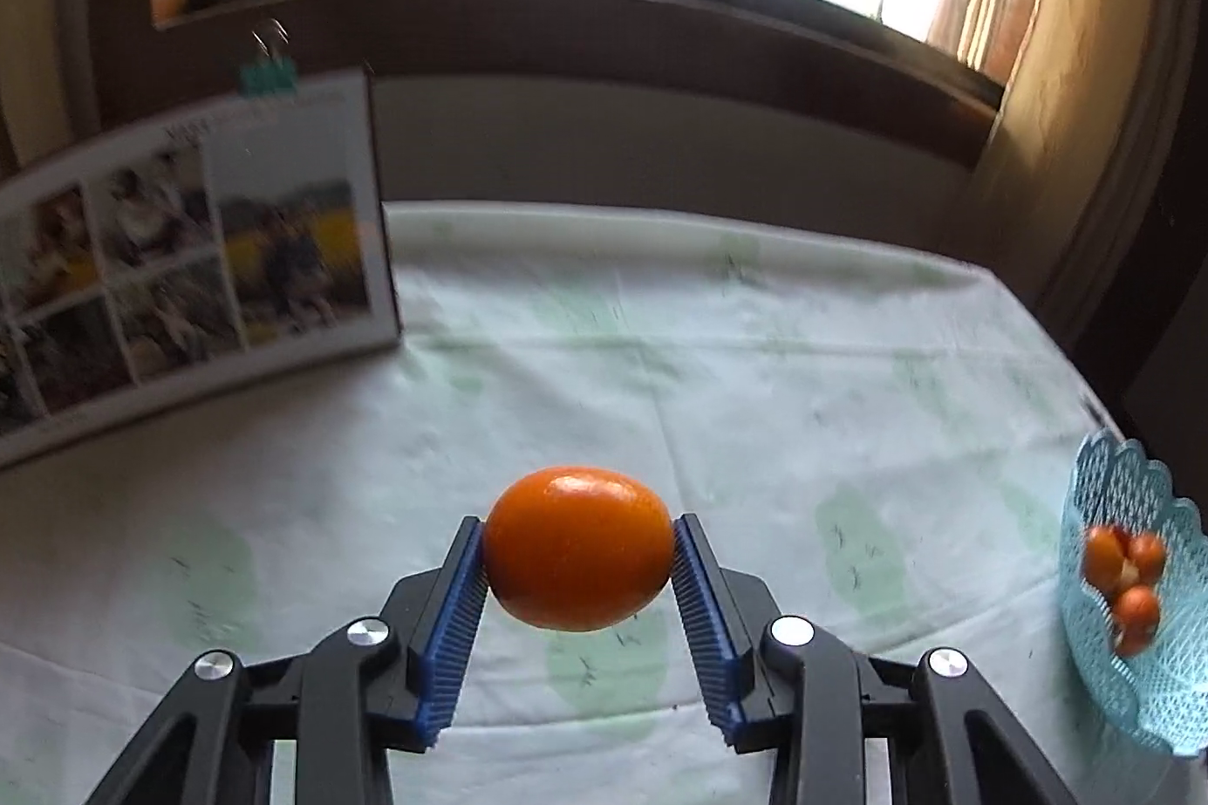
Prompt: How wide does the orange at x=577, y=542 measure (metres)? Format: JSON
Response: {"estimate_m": 0.040}

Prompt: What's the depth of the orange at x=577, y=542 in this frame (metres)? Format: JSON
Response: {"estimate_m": 0.104}

